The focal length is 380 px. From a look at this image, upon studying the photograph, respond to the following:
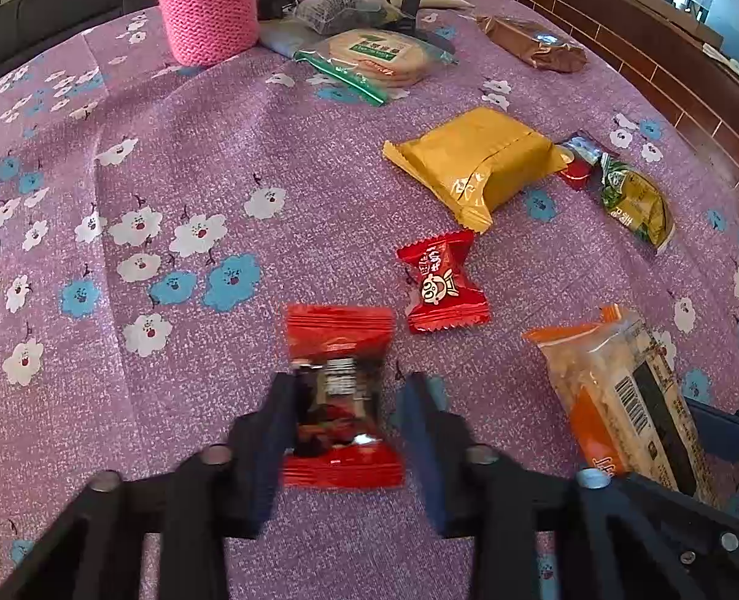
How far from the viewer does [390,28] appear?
271 mm

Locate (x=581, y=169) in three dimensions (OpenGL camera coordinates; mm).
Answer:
(127, 76, -190)

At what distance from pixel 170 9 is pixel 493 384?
319mm

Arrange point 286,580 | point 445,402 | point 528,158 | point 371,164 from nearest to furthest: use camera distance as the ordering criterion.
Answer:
point 286,580 → point 445,402 → point 528,158 → point 371,164

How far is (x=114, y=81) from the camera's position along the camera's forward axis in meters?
0.233

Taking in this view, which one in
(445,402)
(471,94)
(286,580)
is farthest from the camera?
(471,94)

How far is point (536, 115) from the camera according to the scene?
0.226 meters

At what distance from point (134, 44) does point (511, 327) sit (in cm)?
43.1

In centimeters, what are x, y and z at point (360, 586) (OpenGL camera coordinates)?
(-0.1, -9.1, -9.5)

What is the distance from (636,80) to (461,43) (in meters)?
0.708

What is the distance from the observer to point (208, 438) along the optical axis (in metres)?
0.115

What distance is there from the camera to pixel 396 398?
0.128 m

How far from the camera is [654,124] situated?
0.232 meters

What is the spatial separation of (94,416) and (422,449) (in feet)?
0.389

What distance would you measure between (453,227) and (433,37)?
0.250 meters

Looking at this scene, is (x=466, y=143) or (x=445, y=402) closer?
(x=445, y=402)

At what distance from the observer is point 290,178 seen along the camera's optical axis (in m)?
0.176

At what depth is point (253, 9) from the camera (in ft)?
0.743

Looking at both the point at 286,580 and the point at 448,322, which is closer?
the point at 286,580

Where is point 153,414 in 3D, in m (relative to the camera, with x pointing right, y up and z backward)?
(-0.076, -0.042, -0.115)

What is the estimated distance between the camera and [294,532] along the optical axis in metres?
0.103

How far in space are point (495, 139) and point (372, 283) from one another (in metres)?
0.094

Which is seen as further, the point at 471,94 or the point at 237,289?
the point at 471,94
